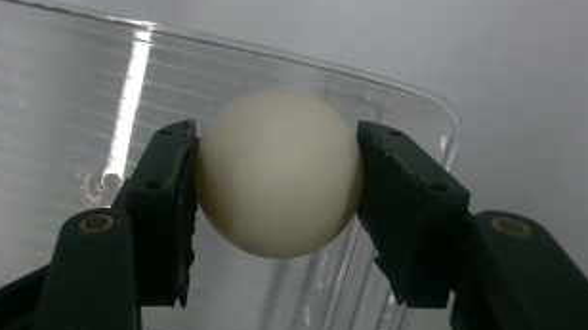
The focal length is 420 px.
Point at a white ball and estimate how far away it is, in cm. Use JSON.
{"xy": [279, 174], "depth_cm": 7.9}
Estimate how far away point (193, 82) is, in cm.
20.6
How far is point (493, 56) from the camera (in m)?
0.188
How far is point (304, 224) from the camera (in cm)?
8.0
